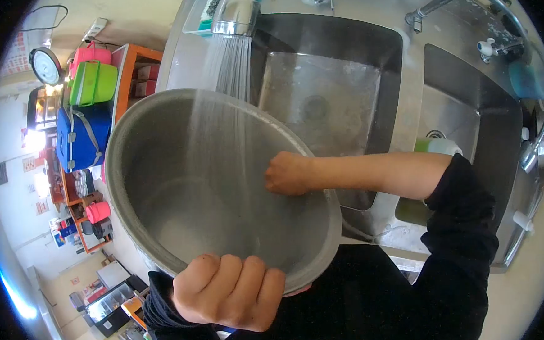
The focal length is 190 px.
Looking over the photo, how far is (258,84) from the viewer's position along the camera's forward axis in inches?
28.58

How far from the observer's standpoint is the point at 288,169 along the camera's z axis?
0.996ft

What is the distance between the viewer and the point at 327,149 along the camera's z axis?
2.301 feet

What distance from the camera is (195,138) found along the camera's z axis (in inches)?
14.87

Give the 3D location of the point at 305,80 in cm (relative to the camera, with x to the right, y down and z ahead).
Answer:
(12.8, -34.2, 67.0)

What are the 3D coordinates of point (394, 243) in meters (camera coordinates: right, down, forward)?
(0.307, 0.184, 0.383)

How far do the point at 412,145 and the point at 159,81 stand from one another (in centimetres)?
75.3

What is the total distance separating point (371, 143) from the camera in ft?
2.045

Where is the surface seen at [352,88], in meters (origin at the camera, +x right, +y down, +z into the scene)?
(0.290, -0.295, 0.607)

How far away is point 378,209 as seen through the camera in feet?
1.285

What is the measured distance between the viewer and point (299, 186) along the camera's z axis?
0.295 meters

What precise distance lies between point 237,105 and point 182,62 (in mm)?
317

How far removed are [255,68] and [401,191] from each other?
27.70 inches

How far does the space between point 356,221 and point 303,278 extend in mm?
286

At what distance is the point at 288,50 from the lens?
0.659m

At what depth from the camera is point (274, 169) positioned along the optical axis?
326 millimetres

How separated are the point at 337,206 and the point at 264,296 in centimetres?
21.6

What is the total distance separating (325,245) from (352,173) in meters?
0.103
